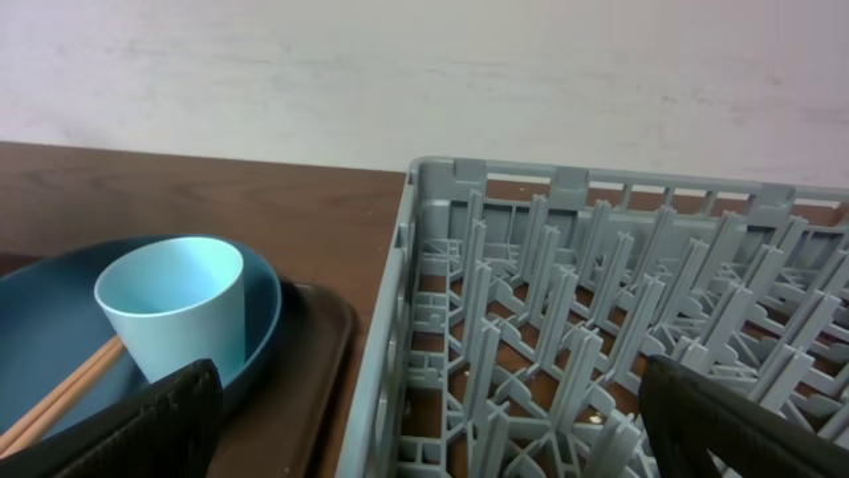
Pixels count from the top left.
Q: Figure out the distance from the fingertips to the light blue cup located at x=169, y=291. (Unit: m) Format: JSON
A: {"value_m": 0.24}
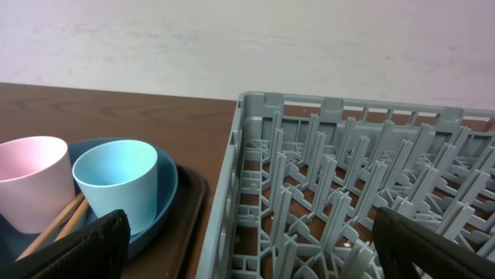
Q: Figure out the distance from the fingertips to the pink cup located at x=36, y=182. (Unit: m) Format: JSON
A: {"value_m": 0.23}
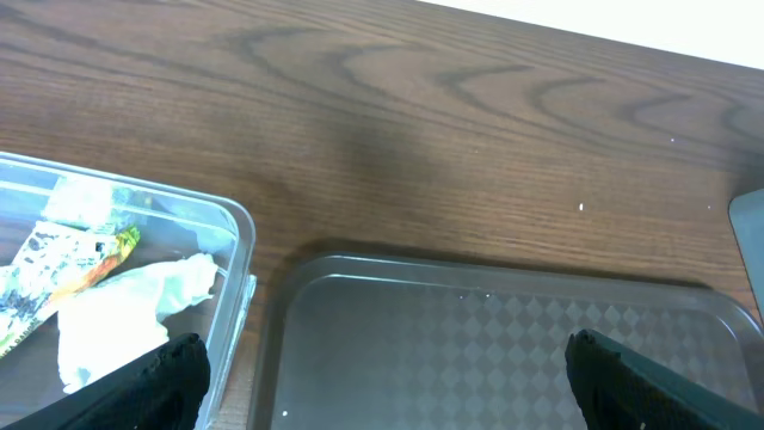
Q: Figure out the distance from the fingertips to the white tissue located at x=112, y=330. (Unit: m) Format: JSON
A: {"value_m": 0.21}
